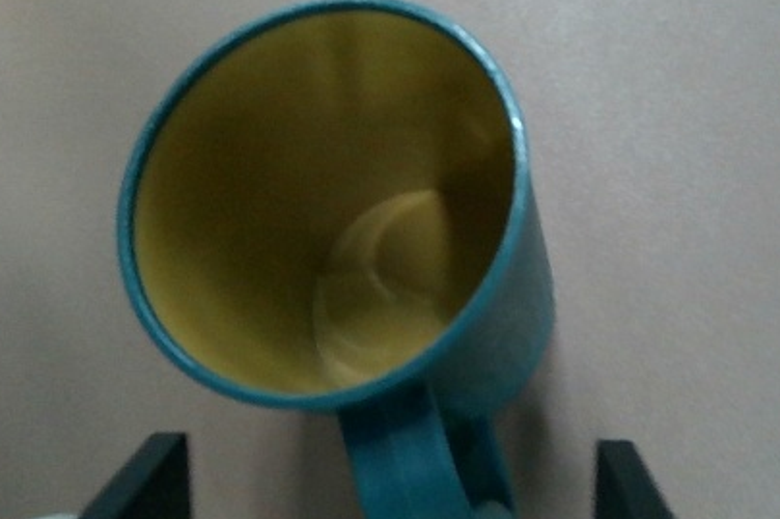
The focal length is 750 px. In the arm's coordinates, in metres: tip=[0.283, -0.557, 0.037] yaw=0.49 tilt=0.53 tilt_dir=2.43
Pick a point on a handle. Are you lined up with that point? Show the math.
Handle: pixel (431, 473)
Going straight down, the gripper lands at: (436, 489)
Error right in the image ~ 0.019 m
Error up in the image ~ -0.001 m
Image right, in the arm's axes = (cos(yaw), sin(yaw)) = (cos(0.49), sin(0.49)) = (0.882, 0.471)
Image up, in the arm's axes = (-sin(yaw), cos(yaw)) = (-0.471, 0.882)
Move = error right * image right + error up * image up = 0.019 * (0.882, 0.471) + (-0.001) * (-0.471, 0.882) = (0.017, 0.008) m
Target = tip + move = (0.283, -0.557) + (0.017, 0.008) = (0.300, -0.549) m
Distance to move = sqrt(0.017**2 + 0.008**2) = 0.019 m
Lined up (within 0.02 m)? 0.019 < 0.02, so yes
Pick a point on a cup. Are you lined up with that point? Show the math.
Cup: pixel (333, 251)
Going straight down, the gripper lands at: (436, 489)
Error right in the image ~ -0.031 m
Error up in the image ~ 0.070 m
Image right, in the arm's axes = (cos(yaw), sin(yaw)) = (cos(0.49), sin(0.49)) = (0.882, 0.471)
Image up, in the arm's axes = (-sin(yaw), cos(yaw)) = (-0.471, 0.882)
Move = error right * image right + error up * image up = -0.031 * (0.882, 0.471) + 0.070 * (-0.471, 0.882) = (-0.060, 0.047) m
Target = tip + move = (0.283, -0.557) + (-0.060, 0.047) = (0.223, -0.510) m
Distance to move = sqrt((-0.060)**2 + 0.047**2) = 0.076 m
Lined up (within 0.02 m)? 0.076 >= 0.02, so no
